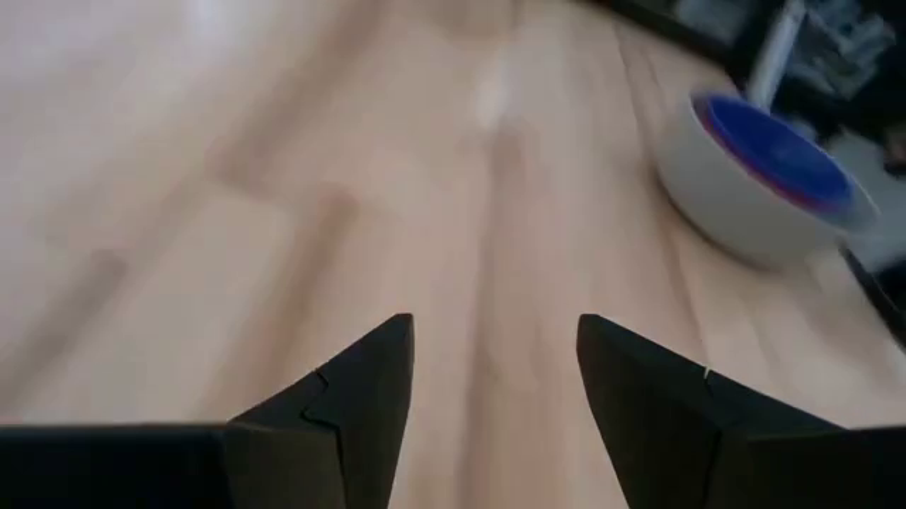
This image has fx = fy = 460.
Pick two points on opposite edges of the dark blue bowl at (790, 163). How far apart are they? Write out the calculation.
True span ≈ 12.8 cm
Edge pixels: (700, 98), (847, 204)
Span in pixels = √((847 - 700)² + (204 - 98)²) = 181 px
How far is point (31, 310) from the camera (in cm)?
15.1
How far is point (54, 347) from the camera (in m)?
0.147
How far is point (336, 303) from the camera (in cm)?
19.4
